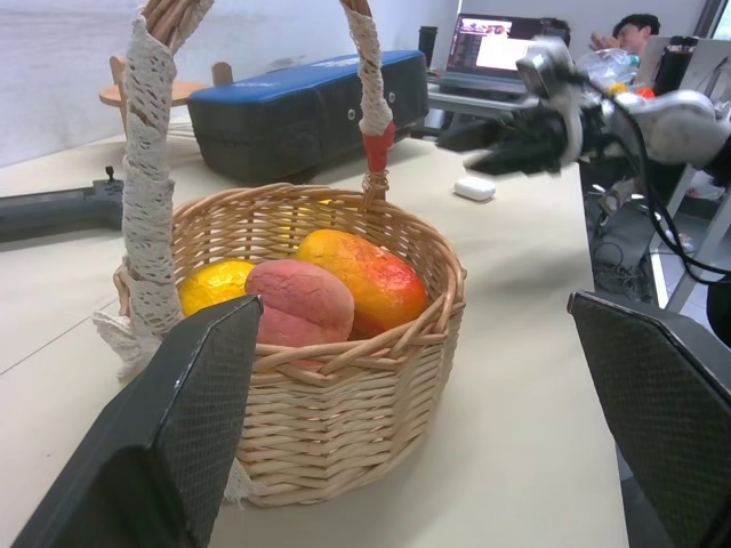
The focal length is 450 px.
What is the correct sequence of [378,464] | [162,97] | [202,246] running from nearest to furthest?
[162,97], [378,464], [202,246]

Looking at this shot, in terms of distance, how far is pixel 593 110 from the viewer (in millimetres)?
386

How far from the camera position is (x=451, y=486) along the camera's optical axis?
0.818ft

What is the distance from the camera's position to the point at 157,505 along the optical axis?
0.192ft

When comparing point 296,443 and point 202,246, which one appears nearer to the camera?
point 296,443

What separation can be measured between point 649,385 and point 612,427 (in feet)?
0.051

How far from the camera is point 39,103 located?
68.5 centimetres

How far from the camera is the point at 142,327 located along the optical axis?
0.565ft

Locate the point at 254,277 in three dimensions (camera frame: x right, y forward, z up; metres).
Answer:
(-0.056, 0.232, -0.001)

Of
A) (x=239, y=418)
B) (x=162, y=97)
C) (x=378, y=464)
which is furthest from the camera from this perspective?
(x=378, y=464)

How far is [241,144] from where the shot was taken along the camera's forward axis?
1.765ft

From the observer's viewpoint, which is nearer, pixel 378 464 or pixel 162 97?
pixel 162 97

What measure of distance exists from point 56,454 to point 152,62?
23.0 cm

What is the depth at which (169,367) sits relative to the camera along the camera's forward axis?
6.6 centimetres

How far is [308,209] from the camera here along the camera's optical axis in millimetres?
340

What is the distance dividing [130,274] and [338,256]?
0.434 ft

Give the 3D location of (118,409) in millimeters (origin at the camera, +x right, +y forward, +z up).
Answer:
(-33, 60, -18)

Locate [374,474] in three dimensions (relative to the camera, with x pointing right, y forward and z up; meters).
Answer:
(0.006, 0.223, -0.099)

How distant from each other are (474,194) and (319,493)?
487mm

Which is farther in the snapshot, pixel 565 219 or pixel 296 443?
pixel 565 219

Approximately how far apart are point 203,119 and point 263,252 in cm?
30.7

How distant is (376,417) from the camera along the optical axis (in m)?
0.203
